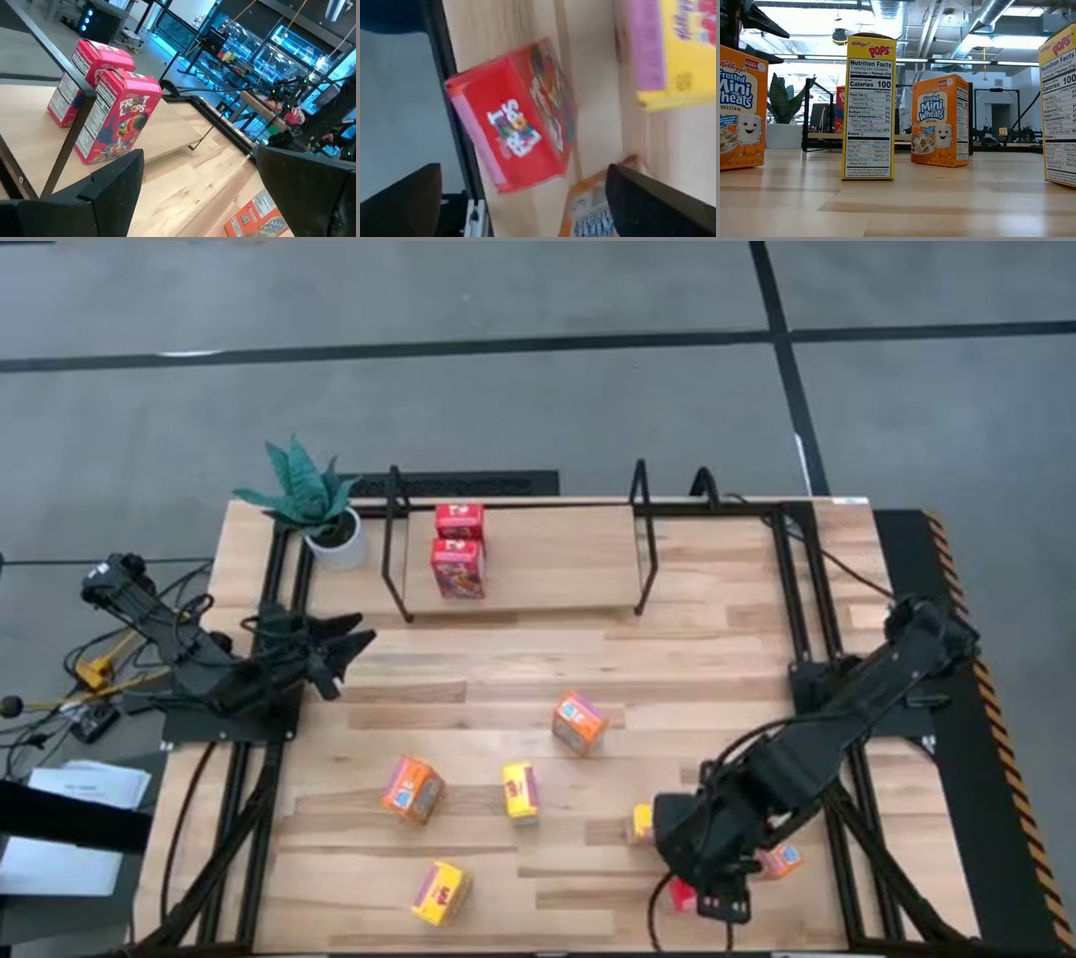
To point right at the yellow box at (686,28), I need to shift 0.06 m right and 0.05 m up.
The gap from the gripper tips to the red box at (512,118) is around 0.05 m.
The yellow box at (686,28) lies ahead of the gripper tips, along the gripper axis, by 0.03 m.
